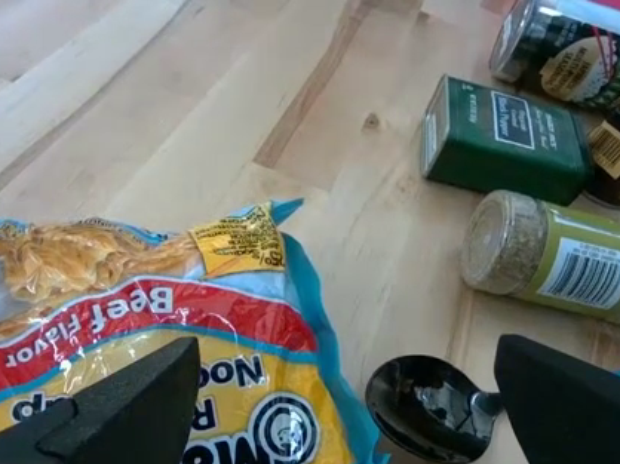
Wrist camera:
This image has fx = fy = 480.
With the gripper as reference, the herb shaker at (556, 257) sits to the right.
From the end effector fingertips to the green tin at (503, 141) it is 18 cm.
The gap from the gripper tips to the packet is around 9 cm.
